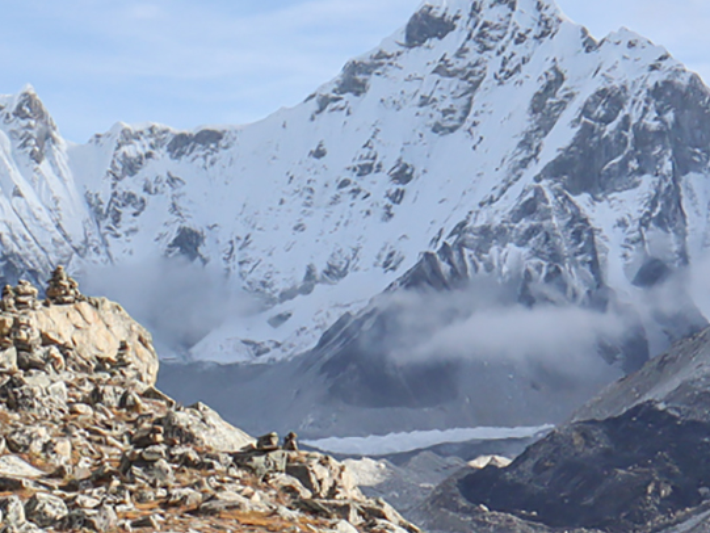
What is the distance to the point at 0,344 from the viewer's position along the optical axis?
56040 millimetres

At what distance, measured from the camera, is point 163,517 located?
3570 centimetres

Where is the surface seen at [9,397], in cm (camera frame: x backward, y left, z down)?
(-4793, 824, 318)

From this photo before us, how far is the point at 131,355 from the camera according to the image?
6581cm

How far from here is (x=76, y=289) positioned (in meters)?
67.0

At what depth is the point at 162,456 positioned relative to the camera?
41.4 m

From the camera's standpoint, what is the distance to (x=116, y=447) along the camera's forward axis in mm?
45047

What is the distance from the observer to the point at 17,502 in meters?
33.3

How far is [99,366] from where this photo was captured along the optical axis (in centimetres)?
6029

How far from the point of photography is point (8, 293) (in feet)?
214

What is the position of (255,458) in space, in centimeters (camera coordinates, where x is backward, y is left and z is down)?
(-4510, 220, 430)

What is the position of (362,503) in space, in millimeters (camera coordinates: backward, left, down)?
(-42975, -133, 4994)
